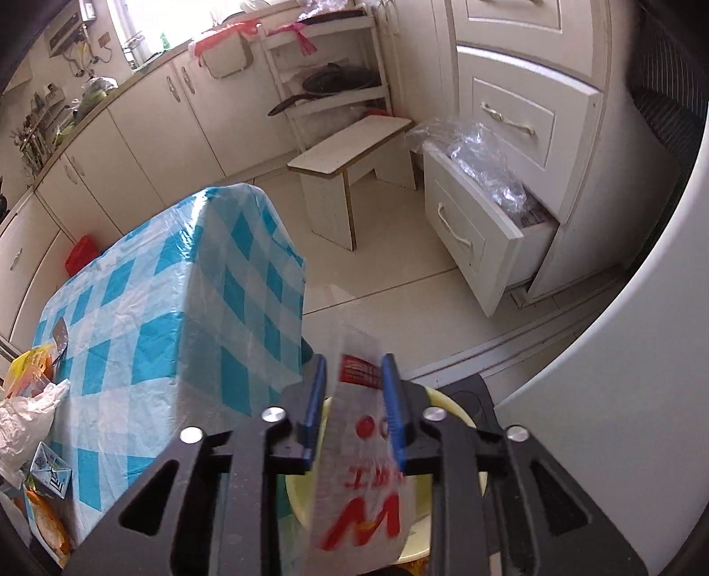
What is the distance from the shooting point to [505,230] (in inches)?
13.41

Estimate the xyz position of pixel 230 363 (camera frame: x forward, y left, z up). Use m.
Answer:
(0.234, 0.117, -0.063)

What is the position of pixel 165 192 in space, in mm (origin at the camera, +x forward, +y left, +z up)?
(1025, 921, 512)

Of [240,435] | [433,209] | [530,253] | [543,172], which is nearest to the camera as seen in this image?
[240,435]

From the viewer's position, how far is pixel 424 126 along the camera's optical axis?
436 millimetres

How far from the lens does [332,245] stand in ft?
2.616

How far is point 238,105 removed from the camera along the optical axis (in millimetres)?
826

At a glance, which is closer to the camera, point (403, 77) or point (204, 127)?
point (403, 77)

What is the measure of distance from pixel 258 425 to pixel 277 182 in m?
1.185

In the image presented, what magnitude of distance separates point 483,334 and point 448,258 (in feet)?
0.757

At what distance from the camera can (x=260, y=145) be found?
3.310 ft

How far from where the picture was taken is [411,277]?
68.3 centimetres

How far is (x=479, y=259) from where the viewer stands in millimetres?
449

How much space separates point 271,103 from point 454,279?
966 mm

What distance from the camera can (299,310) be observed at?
0.517 meters

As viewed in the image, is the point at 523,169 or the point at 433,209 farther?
the point at 433,209

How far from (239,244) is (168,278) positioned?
145 mm

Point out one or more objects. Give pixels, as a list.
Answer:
- yellow bin [443,403]
- printed wrapper [359,479]
